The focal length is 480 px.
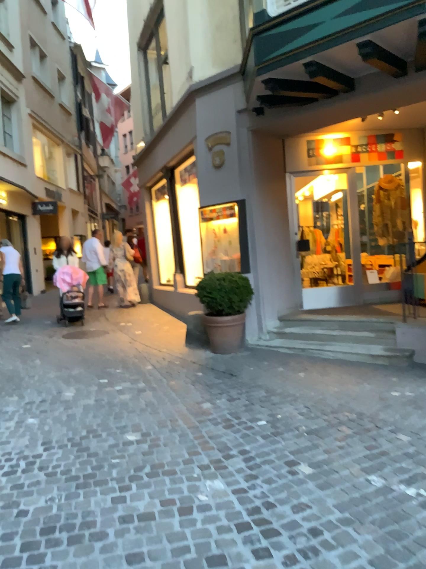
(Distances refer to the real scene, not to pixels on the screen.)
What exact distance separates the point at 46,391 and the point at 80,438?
1.31 meters

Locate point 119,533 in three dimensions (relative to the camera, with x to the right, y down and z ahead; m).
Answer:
(-0.44, 1.21, 2.26)

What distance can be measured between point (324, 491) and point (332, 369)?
256 cm

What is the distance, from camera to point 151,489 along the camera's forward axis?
265 centimetres

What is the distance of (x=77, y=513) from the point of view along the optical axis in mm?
2447

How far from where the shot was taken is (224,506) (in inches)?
96.0

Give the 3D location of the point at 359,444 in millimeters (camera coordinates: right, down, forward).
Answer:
(959, 1080, 3094)

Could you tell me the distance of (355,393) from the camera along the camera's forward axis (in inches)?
162

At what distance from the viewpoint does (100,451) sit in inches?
125

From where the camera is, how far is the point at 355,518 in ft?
7.50

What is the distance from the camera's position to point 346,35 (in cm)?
421

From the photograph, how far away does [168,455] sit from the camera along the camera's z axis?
3.06 meters

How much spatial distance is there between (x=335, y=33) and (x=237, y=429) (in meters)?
3.49

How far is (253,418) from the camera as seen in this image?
12.0 ft

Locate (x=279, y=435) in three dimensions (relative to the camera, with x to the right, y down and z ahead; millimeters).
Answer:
(467, 1087, 3289)
